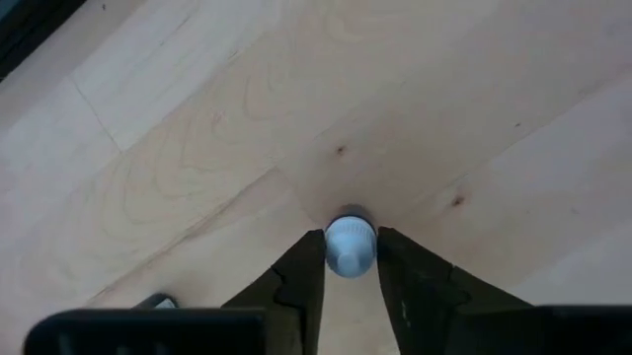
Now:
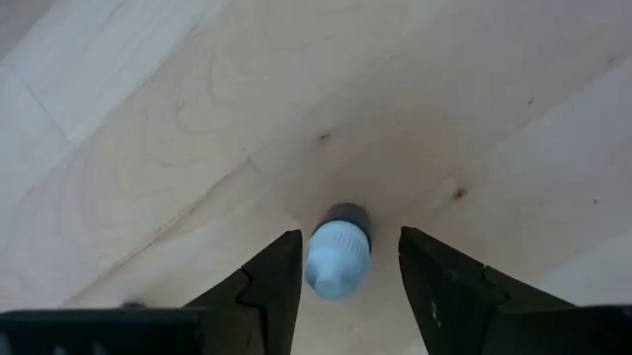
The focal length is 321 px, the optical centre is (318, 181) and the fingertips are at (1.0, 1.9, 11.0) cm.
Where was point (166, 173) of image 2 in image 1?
[201, 177]
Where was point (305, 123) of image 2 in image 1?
[325, 138]
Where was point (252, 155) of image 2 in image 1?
[278, 163]
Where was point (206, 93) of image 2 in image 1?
[241, 109]
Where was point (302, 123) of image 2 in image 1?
[322, 138]
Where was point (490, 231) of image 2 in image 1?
[483, 235]
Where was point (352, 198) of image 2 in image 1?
[362, 201]
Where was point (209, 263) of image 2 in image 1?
[235, 258]
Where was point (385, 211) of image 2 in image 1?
[390, 214]
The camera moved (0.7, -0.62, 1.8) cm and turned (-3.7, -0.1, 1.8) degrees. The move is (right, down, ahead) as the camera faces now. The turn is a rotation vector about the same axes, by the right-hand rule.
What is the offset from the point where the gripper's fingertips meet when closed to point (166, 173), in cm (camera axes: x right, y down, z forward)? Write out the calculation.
Match in image 1: (201, 177)
Lens distortion: small
Without the rotation = (201, 177) rotated by (3.7, 0.1, -1.8) degrees = (201, 160)
Parallax in x = 201 - 166 = 35 px
Pixels from centre = 201 - 318 = -117 px
Depth = (focal length * move right - pixels from centre * move ahead) / parallax = (321 * 0.7 - (-117) * 1.8) / 35 = (224.7 - (-210.6)) / 35 = 435.3 / 35 = 12.4 cm
Right of the camera = (x - centre x) * depth / focal length = (166 - 318) * 12.4 / 321 = -5.9 cm
Down from the camera = (y - centre y) * depth / focal length = (173 - 181) * 12.4 / 321 = -0.3 cm
From the fingertips = (right, down, depth) - fingertips = (-5.9, -0.3, 12.4) - (1.0, 1.9, 11.0) = (-6.9, -2.2, 1.4) cm
Between the fingers? no
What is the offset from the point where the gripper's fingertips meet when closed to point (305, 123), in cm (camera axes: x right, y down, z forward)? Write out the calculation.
Match in image 1: (325, 138)
Lens distortion: small
Without the rotation = (325, 138) rotated by (3.7, 0.1, -1.8) degrees = (324, 116)
Parallax in x = 324 - 305 = 19 px
Pixels from centre = 324 - 318 = 6 px
Depth = (focal length * move right - pixels from centre * move ahead) / parallax = (321 * 0.7 - 6 * 1.8) / 19 = (224.7 - 10.8) / 19 = 213.9 / 19 = 11.3 cm
Right of the camera = (x - centre x) * depth / focal length = (305 - 318) * 11.3 / 321 = -0.5 cm
Down from the camera = (y - centre y) * depth / focal length = (123 - 181) * 11.3 / 321 = -2.0 cm
From the fingertips = (right, down, depth) - fingertips = (-0.5, -2.0, 11.3) - (1.0, 1.9, 11.0) = (-1.5, -3.9, 0.3) cm
Between the fingers? no
